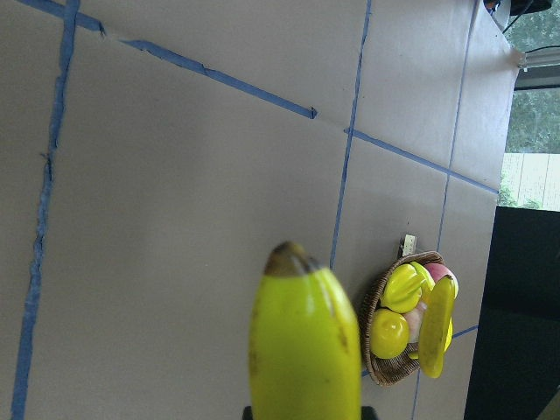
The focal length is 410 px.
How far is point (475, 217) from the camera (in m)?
1.069
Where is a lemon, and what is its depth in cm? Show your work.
Location: (389, 332)
Endpoints: (389, 310), (389, 358)
Size in the image = 358 - 310 = 48 px
Real size ~ 7.3 cm
Depth = focal length * real size / size in the image = 410 * 7.3 / 48 = 62.4 cm
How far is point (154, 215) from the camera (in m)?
0.380
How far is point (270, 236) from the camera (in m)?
0.501
